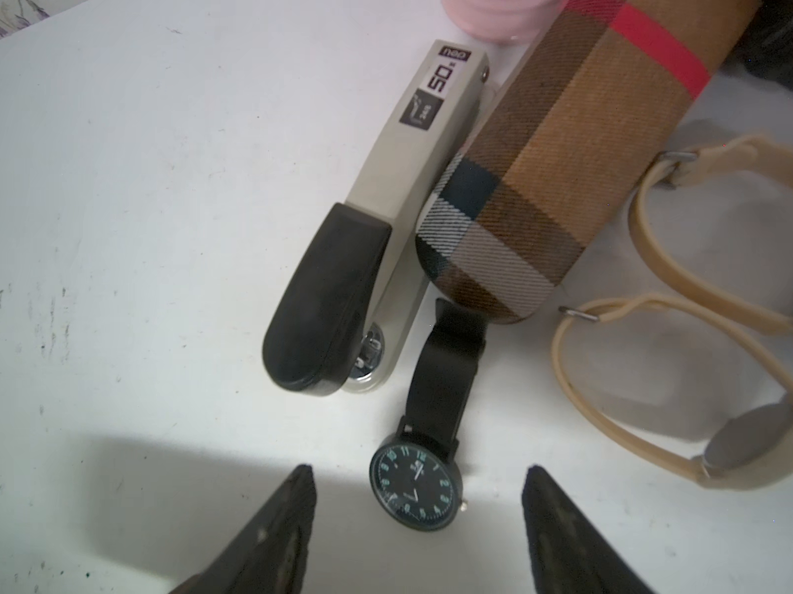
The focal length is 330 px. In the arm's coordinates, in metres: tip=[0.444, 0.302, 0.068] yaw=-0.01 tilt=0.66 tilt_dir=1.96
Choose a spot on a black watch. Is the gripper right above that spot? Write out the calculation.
Black watch: pixel (417, 488)
Where the gripper would land: (445, 445)
Offset right in the picture ≈ -0.014 m
Offset up in the picture ≈ -0.020 m
Picture right, in the arm's axes = (cos(yaw), sin(yaw)) = (cos(-0.01), sin(-0.01)) = (1.000, -0.010)
Picture up, in the arm's axes = (-sin(yaw), cos(yaw)) = (0.010, 1.000)
Move = offset right · picture right + offset up · picture up = -0.014 · (1.000, -0.010) + (-0.020) · (0.010, 1.000) = (-0.014, -0.020) m
Target = tip + move = (0.444, 0.302) + (-0.014, -0.020) = (0.430, 0.282) m
Distance to move = √((-0.014)² + (-0.020)²) = 0.024 m
Lined up (within 0.02 m)? 0.024 ≥ 0.02, so no
